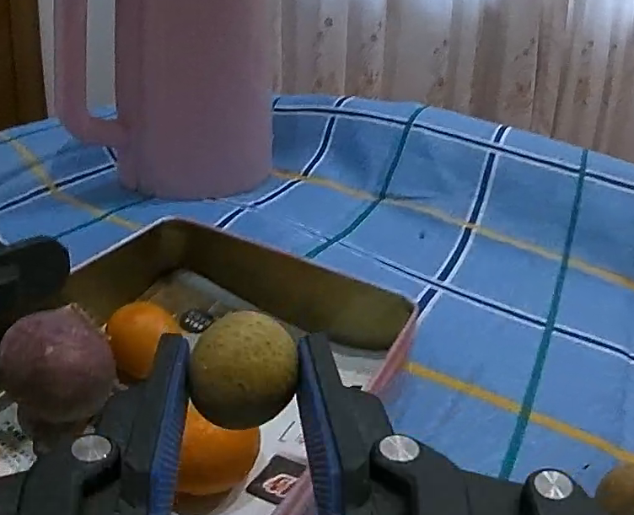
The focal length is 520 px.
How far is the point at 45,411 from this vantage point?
0.592 feet

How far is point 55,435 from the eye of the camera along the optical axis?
18.9cm

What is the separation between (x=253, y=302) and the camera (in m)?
0.286

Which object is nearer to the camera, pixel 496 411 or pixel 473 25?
pixel 496 411

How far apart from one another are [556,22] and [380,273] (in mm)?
1337

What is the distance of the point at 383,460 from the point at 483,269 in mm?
284

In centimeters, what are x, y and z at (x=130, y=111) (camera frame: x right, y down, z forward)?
(-14.7, -11.6, 38.1)

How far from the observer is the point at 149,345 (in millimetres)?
218

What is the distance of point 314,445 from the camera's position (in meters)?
0.095

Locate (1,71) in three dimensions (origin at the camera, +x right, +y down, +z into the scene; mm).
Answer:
(-640, -379, 866)

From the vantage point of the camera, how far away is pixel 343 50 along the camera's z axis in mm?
1057

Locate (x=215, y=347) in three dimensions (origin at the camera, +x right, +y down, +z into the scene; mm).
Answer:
(-22, 20, 112)

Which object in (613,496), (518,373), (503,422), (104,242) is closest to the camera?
(613,496)

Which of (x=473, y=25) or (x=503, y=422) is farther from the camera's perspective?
(x=473, y=25)

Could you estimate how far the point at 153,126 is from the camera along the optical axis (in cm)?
38.1

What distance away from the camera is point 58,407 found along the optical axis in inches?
7.10

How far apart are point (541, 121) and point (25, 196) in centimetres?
143.3

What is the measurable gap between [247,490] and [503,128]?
364 mm

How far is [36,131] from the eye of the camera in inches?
17.04

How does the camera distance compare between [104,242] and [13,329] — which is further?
[104,242]

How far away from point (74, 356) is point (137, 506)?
0.130 metres

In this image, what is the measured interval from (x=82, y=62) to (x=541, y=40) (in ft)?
4.441

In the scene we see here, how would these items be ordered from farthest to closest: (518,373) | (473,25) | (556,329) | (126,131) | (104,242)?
(473,25), (126,131), (104,242), (556,329), (518,373)
